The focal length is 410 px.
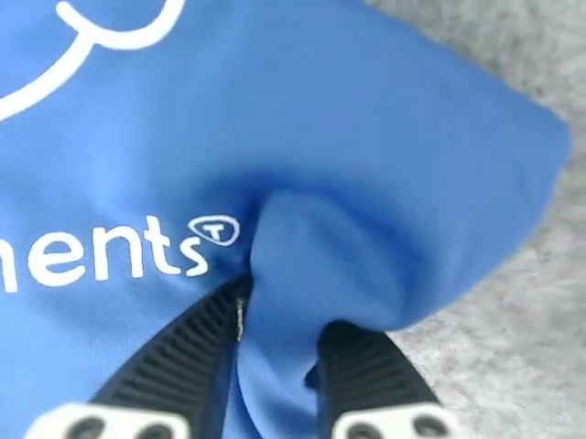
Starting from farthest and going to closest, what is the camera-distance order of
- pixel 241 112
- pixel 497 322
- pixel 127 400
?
pixel 497 322 → pixel 241 112 → pixel 127 400

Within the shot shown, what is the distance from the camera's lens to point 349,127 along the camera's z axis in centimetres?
10.2

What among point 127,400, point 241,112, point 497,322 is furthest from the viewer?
point 497,322

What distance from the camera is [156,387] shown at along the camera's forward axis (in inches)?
3.27

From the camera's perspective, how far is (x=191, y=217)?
0.117m

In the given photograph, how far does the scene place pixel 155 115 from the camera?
107 millimetres

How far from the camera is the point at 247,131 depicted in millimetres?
105

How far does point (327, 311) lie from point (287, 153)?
0.044 meters

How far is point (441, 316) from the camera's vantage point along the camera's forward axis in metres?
0.128

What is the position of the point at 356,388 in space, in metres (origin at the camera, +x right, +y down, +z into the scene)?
(0.011, 0.035, 0.086)

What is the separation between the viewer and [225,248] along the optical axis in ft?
0.397

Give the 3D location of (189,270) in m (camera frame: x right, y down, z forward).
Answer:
(-0.034, 0.015, 0.125)

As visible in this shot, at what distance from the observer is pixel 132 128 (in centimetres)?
10.9

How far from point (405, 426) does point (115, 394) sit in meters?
0.054

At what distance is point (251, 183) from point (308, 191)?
1.5cm

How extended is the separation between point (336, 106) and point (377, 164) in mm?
18

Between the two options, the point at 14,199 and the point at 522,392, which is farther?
the point at 522,392

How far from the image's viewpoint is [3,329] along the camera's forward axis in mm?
132

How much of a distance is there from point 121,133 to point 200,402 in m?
0.071

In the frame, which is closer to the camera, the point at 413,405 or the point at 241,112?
the point at 413,405

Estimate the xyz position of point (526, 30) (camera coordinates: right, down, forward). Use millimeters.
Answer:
(50, -43, 93)

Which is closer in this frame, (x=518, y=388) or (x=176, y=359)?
(x=176, y=359)

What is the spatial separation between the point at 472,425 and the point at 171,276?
0.118m
